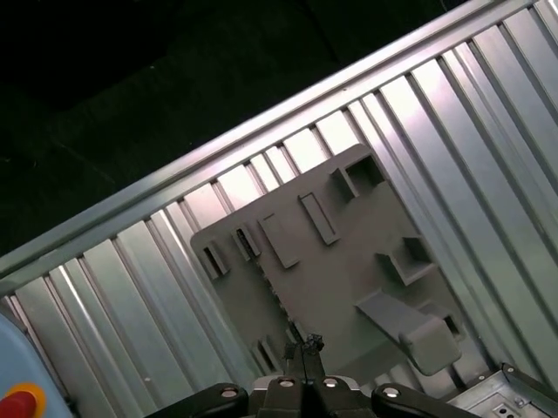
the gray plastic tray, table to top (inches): 6
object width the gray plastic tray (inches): 8
